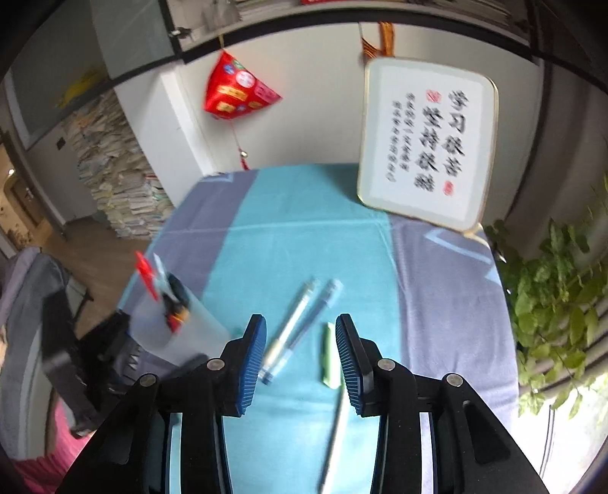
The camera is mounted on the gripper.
Find a white pen. Give the pixel, then the depth in inches. -> [336, 429], 7 inches
Locate a framed calligraphy board and estimate the distance from the camera (inches). -> [426, 148], 10 inches
